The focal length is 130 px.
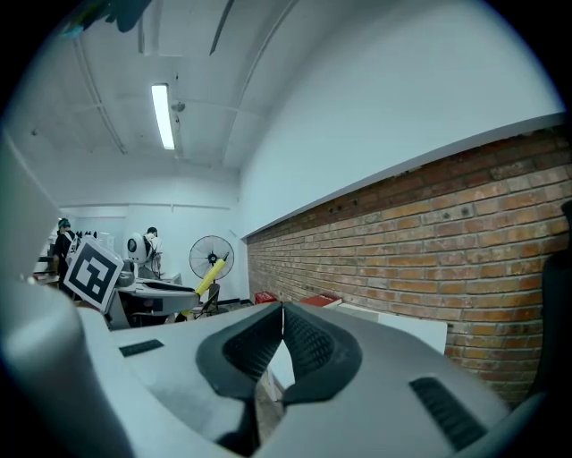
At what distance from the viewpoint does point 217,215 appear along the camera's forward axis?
2607mm

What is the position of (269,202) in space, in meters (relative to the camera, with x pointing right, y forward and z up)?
(-0.186, 1.453, 0.313)

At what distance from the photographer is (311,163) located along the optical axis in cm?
86.9

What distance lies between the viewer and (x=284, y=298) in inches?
54.48

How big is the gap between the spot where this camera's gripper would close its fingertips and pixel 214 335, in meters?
0.059

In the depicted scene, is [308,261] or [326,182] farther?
[308,261]

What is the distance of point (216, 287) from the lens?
164.6 centimetres

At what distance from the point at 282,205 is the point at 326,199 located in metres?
0.480

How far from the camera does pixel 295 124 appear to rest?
3.403 feet

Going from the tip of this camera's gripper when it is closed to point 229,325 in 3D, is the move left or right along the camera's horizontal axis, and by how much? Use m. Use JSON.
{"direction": "left", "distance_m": 0.028}

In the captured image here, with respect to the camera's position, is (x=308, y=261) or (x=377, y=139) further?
(x=308, y=261)

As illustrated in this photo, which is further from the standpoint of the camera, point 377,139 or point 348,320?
point 377,139

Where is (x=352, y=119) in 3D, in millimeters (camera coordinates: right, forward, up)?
(358, 566, 606)

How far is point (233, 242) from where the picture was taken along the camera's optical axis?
266.9 centimetres

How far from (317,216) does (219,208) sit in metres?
2.340

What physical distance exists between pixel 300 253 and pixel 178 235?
242.9 cm

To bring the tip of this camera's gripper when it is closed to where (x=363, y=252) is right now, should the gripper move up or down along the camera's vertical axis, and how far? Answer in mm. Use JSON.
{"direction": "down", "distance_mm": 67}

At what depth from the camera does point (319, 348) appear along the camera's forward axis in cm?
6.5

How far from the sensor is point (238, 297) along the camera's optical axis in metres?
2.526

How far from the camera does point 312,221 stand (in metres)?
1.069

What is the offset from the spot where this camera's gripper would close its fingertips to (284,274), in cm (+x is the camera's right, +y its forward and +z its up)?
(-1.2, 130.0, -40.6)

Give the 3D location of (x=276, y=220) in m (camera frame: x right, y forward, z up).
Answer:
(-0.098, 1.345, 0.107)

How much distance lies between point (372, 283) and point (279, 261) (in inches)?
40.95

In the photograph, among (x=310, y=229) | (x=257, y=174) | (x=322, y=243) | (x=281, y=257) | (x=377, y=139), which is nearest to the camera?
(x=377, y=139)

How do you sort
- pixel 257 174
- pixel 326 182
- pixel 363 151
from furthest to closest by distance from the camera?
pixel 257 174, pixel 326 182, pixel 363 151

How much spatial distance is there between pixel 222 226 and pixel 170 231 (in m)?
1.056

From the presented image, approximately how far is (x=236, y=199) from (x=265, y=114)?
1788mm
